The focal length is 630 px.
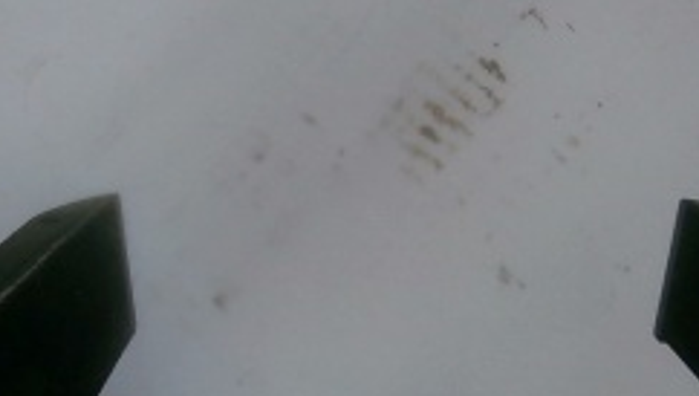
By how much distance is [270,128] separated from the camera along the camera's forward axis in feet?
1.03

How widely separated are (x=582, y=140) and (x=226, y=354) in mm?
208

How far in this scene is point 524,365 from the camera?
31.5cm

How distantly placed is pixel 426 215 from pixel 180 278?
12.8 cm

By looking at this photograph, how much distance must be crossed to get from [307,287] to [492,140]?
0.387 feet

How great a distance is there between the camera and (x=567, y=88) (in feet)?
1.03

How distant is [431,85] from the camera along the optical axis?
0.32 m

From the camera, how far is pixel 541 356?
315mm

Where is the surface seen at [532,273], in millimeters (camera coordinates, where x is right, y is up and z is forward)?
(91, -38, 315)

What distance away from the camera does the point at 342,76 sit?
315 millimetres

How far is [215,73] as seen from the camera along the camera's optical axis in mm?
315

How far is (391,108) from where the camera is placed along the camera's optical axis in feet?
1.03

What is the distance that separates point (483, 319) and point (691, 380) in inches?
4.25

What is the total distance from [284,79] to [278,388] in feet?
0.51

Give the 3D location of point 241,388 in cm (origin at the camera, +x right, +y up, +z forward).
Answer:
(-5.5, -9.7, 31.6)

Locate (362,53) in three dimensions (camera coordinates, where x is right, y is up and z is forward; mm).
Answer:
(6, 72, 315)

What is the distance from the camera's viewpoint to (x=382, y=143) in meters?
0.32

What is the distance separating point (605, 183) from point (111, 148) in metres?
0.25
